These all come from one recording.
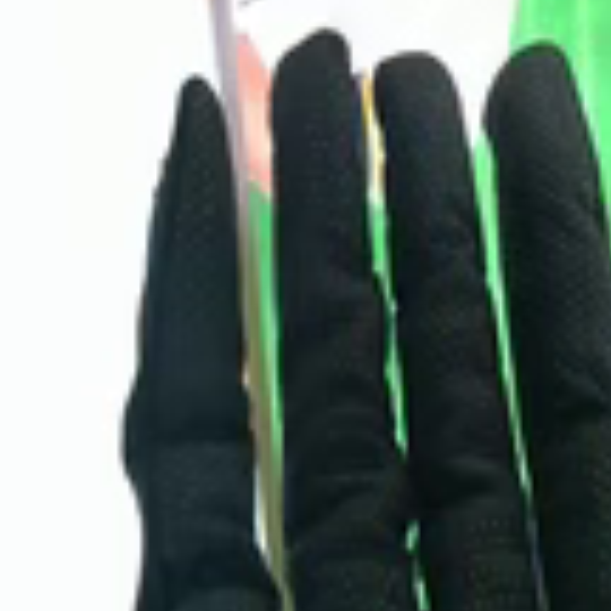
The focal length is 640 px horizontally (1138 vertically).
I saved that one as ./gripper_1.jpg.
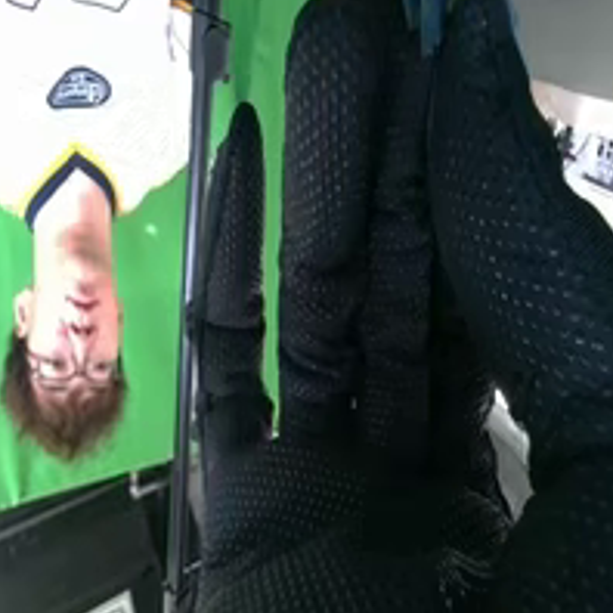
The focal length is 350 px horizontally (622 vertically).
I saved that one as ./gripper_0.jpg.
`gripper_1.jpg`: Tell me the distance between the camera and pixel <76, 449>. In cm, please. 26.4 centimeters.
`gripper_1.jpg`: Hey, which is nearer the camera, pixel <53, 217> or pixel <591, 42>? Pixel <53, 217>.
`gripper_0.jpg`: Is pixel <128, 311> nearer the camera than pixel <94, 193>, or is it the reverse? Pixel <94, 193>.
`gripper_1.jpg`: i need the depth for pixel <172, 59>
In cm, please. 39.9 centimeters.
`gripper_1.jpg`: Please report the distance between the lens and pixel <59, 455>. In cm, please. 25.4 centimeters.
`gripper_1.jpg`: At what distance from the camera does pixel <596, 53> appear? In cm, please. 132.5 centimeters.
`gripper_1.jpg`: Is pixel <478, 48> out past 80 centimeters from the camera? Yes.
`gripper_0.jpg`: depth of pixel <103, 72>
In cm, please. 67.7 centimeters.
